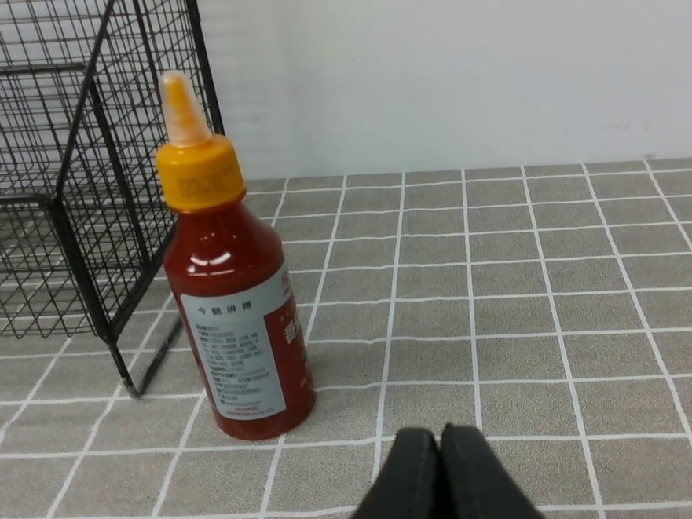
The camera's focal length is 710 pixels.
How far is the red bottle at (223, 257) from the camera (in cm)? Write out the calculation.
Real span ≈ 17.6 cm
Edge pixels: (177, 72), (268, 438)
Span in the image = √((268 − 177)² + (438 − 72)²) = 377 px
Distance = focal length × real span / span in the image = 710 × 17.6 / 377 = 33.1 cm
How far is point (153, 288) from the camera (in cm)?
47.4
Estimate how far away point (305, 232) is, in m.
0.528
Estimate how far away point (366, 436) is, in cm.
35.1
